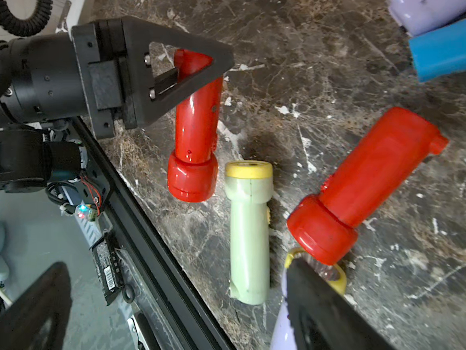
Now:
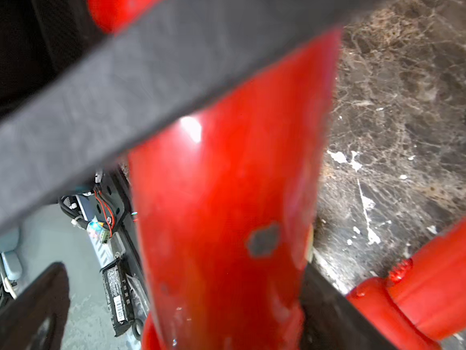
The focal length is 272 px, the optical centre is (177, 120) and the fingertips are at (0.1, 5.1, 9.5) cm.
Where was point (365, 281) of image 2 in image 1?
[304, 198]
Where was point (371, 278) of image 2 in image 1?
[309, 195]
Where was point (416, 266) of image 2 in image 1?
[336, 176]
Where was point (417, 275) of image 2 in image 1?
[337, 182]
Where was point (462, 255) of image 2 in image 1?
[362, 159]
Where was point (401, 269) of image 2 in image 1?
[327, 181]
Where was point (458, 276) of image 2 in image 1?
[361, 174]
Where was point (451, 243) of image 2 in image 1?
[356, 155]
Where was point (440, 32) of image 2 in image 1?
[346, 4]
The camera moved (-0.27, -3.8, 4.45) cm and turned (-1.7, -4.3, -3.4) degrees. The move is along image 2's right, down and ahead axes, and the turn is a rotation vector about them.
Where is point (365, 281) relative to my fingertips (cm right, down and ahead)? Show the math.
In image 1: (304, 198)
Lens distortion: small
Corrected for the turn = (304, 198) rotated by (1.7, 4.3, 3.4) degrees = (324, 200)
Parallax in y = 200 - 281 = -81 px
Pixels from centre = 200 - 120 = 80 px
Depth = (focal length × move down - pixels from centre × move ahead) / parallax = (272 × (-3.8) - 80 × 4.45) / (-81) = (-1033.6 - 356) / (-81) = -1389.6 / (-81) = 17.2 cm
Right of the camera ≈ 11.9 cm
Down from the camera ≈ 9.5 cm
From the fingertips = (right, down, depth) - fingertips = (11.9, 9.5, 17.2) - (0.1, 5.1, 9.5) = (11.8, 4.4, 7.7) cm
Between the fingers? no
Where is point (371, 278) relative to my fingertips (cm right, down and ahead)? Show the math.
In image 1: (309, 195)
Lens distortion: small
Corrected for the turn = (309, 195) rotated by (1.7, 4.3, 3.4) degrees = (329, 198)
Parallax in y = 198 - 278 = -80 px
Pixels from centre = 198 - 120 = 78 px
Depth = (focal length × move down - pixels from centre × move ahead) / parallax = (272 × (-3.8) - 78 × 4.45) / (-80) = (-1033.6 - 347.1) / (-80) = -1380.7 / (-80) = 17.3 cm
Right of the camera ≈ 12.4 cm
Down from the camera ≈ 9.4 cm
From the fingertips = (right, down, depth) - fingertips = (12.4, 9.4, 17.3) - (0.1, 5.1, 9.5) = (12.3, 4.3, 7.8) cm
Between the fingers? no
